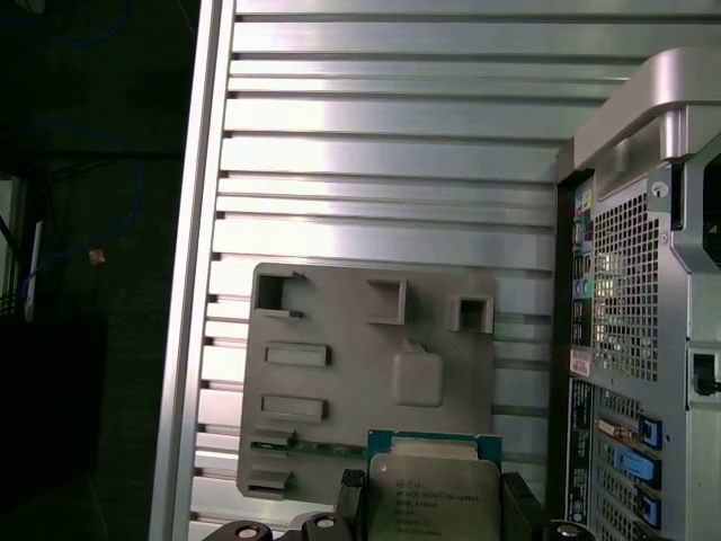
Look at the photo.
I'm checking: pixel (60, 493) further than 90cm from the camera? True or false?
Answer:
True
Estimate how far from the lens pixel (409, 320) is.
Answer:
38.6cm
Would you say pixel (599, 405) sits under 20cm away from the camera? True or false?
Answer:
False
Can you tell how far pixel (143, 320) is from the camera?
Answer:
119.9cm
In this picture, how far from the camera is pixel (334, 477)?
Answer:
37.8cm
